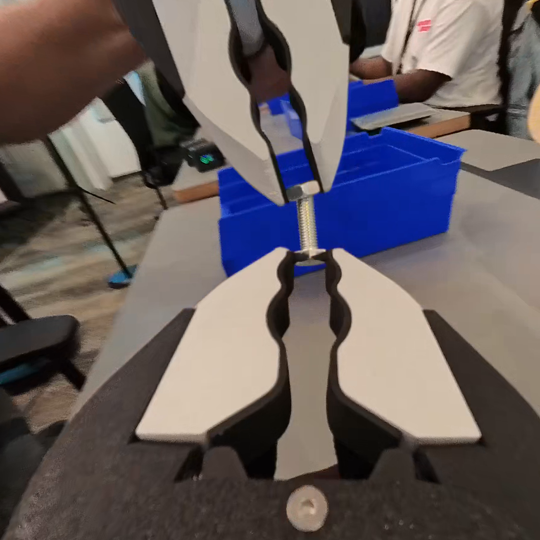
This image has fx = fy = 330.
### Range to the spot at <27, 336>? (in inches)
approximately 19.0 in

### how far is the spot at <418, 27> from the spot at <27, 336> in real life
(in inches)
approximately 54.0 in

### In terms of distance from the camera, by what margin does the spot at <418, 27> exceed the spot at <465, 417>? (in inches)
approximately 40.6 in

